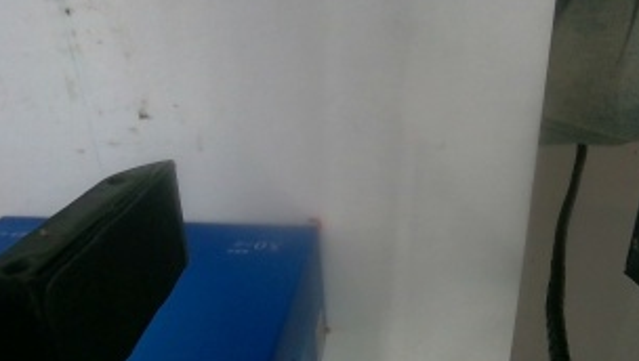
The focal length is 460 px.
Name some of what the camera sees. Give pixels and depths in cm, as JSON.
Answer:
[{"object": "blue box", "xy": [219, 328], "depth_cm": 23.5}]

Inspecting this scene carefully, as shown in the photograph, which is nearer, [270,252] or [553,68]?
[270,252]

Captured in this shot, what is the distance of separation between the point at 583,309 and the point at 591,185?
1.145 feet

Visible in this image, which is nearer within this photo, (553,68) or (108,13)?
(108,13)

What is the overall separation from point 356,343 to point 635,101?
30.2 cm

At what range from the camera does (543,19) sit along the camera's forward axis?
24.4 centimetres

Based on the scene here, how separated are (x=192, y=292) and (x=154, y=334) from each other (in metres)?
0.033

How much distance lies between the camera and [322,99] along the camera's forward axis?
0.286 metres

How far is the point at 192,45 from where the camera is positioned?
28.6 centimetres

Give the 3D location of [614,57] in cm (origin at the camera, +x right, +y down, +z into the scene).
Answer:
(23.9, -9.9, 34.5)

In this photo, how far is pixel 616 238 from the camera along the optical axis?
3.319 ft

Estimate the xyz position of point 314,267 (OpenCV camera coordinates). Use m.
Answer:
(-0.003, 0.058, 0.309)

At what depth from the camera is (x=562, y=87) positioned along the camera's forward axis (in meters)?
0.366

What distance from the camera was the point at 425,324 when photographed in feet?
1.123

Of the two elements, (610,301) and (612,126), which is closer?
(612,126)

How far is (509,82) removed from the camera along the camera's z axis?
261 mm

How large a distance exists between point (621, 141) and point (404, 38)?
0.888 feet

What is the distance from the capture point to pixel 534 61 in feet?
0.833
